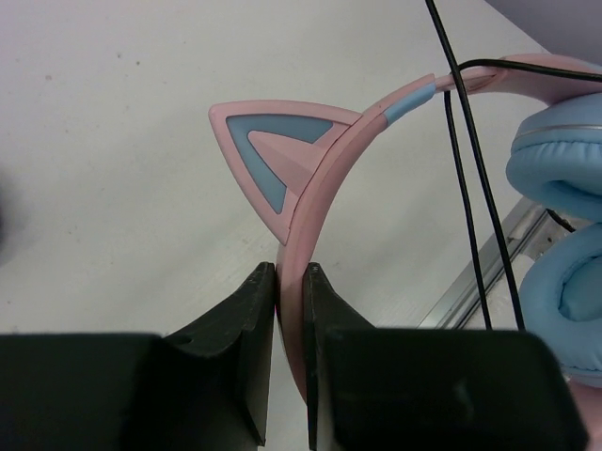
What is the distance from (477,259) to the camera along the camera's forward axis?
0.450 metres

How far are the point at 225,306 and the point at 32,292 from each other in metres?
0.381

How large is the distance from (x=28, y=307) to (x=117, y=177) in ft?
0.540

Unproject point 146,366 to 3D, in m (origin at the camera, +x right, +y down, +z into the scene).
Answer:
(-0.015, 0.013, 0.036)

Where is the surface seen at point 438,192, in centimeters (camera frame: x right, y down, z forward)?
(17.9, -5.1, 48.6)

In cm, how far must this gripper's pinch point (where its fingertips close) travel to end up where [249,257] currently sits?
27.6

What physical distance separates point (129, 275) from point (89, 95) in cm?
24.2

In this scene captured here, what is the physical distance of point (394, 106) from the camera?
12.5cm

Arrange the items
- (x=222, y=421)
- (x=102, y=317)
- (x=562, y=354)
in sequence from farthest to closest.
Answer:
(x=102, y=317), (x=562, y=354), (x=222, y=421)

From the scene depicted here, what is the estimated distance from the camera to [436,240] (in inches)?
18.21

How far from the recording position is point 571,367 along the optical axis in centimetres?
16.6

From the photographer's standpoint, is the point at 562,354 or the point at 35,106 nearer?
the point at 562,354

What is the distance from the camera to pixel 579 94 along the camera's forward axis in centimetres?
14.0

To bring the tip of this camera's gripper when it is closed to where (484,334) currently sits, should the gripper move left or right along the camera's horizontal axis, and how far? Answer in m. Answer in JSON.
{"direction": "right", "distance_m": 0.023}

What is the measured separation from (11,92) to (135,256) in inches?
10.43

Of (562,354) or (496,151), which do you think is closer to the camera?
(562,354)

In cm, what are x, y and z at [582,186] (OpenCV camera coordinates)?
(11.7, -1.8, 15.3)

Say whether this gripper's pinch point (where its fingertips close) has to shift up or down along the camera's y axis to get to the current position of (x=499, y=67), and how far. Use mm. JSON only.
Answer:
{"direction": "up", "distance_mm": 74}

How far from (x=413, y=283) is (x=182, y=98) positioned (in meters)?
0.375

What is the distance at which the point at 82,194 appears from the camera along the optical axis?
0.415 metres

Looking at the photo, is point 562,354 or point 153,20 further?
point 153,20

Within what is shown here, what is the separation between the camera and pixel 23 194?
40.5cm

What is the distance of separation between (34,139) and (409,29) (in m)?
0.551

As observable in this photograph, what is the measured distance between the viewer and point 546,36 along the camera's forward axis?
632 mm

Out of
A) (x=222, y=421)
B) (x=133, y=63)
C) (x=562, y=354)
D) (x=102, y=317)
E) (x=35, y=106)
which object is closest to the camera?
(x=222, y=421)

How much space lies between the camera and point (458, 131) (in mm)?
525

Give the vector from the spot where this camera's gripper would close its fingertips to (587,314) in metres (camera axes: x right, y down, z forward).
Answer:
(0.138, 0.023, 0.019)
